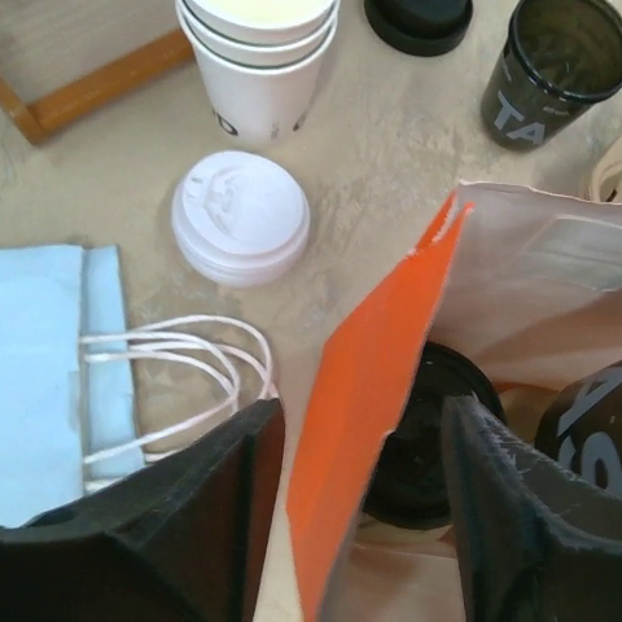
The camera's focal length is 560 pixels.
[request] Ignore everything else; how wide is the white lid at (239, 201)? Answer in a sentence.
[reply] It's about 8.6 centimeters across.
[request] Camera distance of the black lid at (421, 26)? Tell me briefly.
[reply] Somewhere near 43.3 centimeters.
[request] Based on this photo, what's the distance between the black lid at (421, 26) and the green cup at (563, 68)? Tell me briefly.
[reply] ~11.5 centimeters
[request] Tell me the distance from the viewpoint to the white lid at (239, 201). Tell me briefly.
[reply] Maybe 36.3 centimeters.
